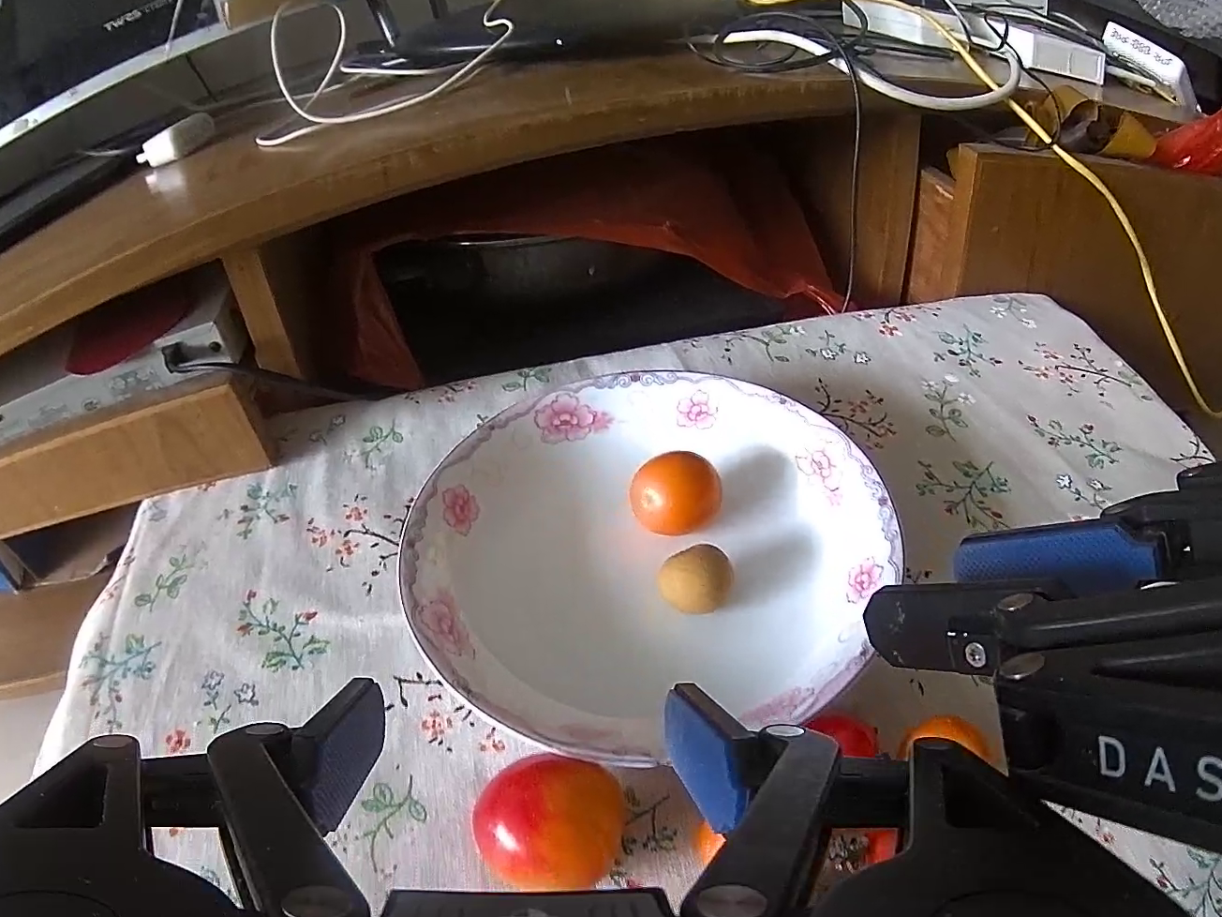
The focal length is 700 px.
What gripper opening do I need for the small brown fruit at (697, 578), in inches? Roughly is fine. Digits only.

1

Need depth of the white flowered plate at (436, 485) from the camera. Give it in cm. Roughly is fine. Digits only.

28

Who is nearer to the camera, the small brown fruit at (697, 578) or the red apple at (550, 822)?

red apple

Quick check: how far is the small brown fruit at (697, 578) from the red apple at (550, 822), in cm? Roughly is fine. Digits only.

10

